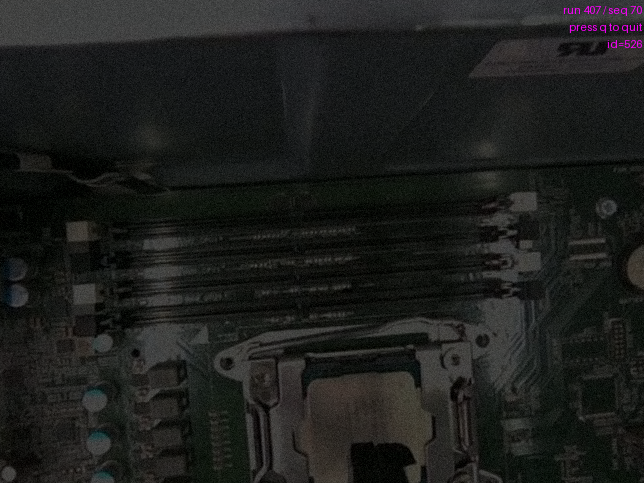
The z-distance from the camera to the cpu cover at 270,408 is 0.19 m.
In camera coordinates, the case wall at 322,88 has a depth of 0.09 m.
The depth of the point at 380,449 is 0.15 m.
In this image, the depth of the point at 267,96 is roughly 0.11 m.
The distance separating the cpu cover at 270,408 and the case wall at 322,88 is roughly 0.13 m.
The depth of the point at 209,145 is 0.15 m.
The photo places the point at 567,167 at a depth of 0.19 m.
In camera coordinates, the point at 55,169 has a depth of 0.15 m.
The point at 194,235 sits 0.19 m from the camera.
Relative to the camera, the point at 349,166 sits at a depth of 0.17 m.
